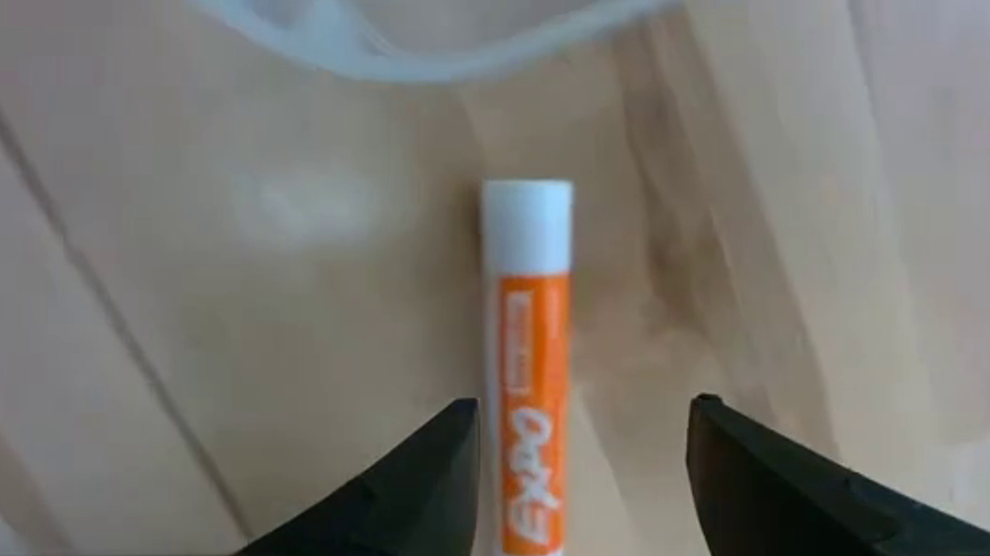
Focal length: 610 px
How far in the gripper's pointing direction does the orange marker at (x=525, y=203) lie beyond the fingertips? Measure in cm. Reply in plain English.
Counting only the direction the gripper points, the orange marker is ahead of the jaw tips by 2.7 centimeters.

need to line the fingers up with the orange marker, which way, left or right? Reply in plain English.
With the gripper as reference, the orange marker sits to the left.

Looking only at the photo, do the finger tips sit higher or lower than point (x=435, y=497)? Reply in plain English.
The finger tips are higher in the photo.

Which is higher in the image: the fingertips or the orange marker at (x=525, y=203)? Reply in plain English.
In the image, the orange marker at (x=525, y=203) appears higher than the fingertips.

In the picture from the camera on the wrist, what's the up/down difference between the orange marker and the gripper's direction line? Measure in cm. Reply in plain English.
In the gripper's frame, the orange marker sits relative to its pointing line, up or down, at 3.6 centimeters up.

